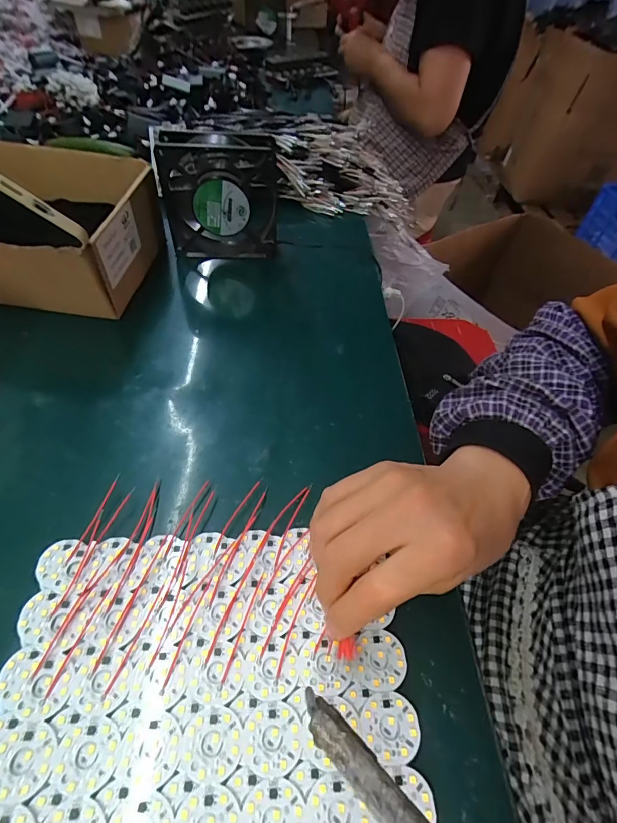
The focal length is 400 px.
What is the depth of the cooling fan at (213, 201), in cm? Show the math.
Opposite edges: (213, 131), (213, 259)
True size ~ 14.5 cm
Size in pixels = 259 - 131 = 128 px
Depth = focal length * true size / size in pixels = 400 * 14.5 / 128 = 45.3 cm
